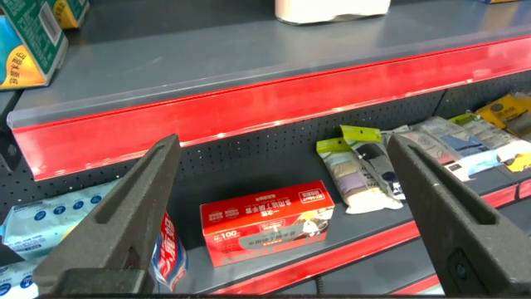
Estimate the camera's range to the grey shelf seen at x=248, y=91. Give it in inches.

It's about 9.0 in away.

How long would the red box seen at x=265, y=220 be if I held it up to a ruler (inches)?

About 9.3 in, I think.

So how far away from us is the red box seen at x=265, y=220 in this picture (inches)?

Roughly 18.7 in from the viewpoint.

